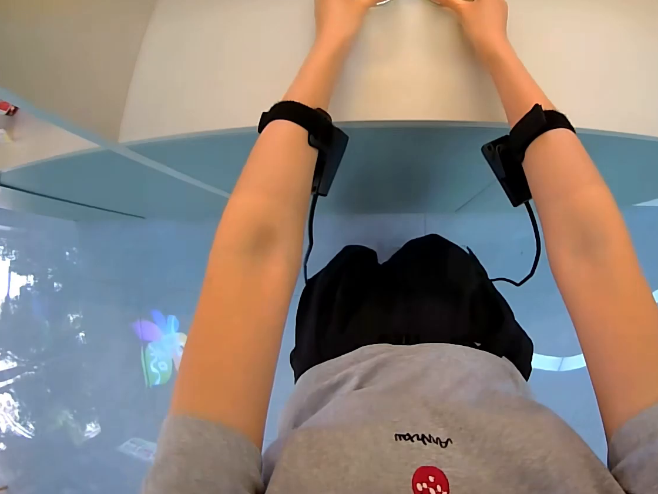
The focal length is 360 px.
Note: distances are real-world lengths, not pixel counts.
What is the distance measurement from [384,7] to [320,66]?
0.577 feet

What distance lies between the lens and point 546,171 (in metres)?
0.240

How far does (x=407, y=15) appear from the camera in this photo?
381 mm

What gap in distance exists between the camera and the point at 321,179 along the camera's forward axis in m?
0.348

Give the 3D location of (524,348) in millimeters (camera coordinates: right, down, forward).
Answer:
(230, 129, 381)

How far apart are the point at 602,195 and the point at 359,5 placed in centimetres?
30.9

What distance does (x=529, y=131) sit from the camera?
25.0 cm

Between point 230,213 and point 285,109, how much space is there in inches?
4.15

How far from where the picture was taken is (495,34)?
0.969 ft

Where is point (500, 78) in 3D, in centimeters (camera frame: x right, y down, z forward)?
(15.9, -16.1, 29.0)

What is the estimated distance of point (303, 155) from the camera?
287 mm

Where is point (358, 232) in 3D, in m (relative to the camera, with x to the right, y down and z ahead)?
(0.100, -0.049, 1.202)

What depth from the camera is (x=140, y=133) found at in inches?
17.47

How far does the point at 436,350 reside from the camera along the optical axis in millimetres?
326

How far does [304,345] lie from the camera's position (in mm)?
447
